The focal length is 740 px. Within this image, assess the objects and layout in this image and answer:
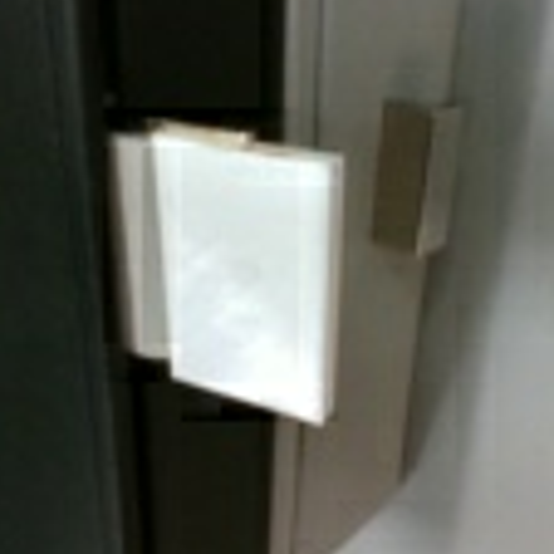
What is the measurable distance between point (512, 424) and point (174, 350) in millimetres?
134

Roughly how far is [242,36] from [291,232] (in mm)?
48

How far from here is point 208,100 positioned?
13.8cm

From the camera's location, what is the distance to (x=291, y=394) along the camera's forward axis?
0.121 metres

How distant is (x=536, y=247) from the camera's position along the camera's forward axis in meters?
0.203

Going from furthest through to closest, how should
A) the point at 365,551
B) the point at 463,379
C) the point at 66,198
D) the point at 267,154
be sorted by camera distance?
the point at 365,551 > the point at 463,379 > the point at 66,198 > the point at 267,154

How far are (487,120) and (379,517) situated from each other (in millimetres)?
153

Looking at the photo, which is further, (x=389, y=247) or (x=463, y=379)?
(x=463, y=379)

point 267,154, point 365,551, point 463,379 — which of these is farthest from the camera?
point 365,551

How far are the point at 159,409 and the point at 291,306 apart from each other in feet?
0.164

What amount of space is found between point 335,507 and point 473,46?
13.8 centimetres

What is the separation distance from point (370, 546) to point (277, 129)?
0.191 meters

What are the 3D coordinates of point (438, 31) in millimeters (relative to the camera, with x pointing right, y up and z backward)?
(40, 60, -187)

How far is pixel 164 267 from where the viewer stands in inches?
4.92

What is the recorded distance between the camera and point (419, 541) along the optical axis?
266 mm

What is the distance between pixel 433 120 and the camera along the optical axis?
0.170 metres

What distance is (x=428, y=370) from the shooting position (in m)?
0.240

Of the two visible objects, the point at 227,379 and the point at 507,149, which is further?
the point at 507,149

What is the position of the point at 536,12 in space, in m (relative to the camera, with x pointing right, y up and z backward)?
(0.064, 0.065, -0.187)

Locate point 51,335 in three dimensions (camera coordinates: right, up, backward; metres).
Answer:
(-0.044, -0.012, -0.147)

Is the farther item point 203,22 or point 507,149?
point 507,149

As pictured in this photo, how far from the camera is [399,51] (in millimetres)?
176

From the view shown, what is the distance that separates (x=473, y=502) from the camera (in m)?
0.244
